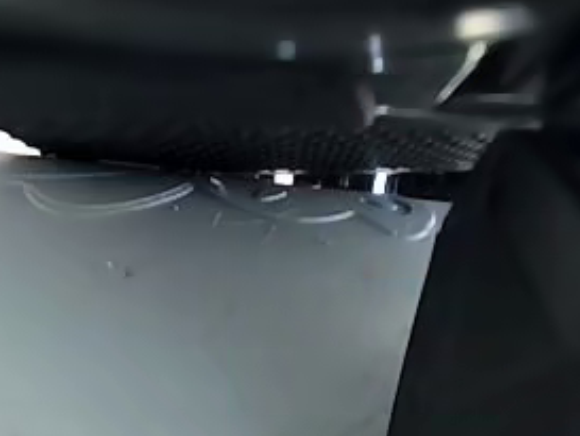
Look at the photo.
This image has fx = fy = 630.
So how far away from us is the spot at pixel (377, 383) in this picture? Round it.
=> 7 cm.
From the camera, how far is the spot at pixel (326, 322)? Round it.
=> 7 cm.
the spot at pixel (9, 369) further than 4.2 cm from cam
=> Yes.
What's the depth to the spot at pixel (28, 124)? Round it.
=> 7 cm.
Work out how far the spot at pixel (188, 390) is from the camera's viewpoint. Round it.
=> 7 cm.
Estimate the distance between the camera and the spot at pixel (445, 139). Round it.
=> 7 cm.
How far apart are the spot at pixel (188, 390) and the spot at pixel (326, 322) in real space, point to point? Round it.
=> 2 cm.
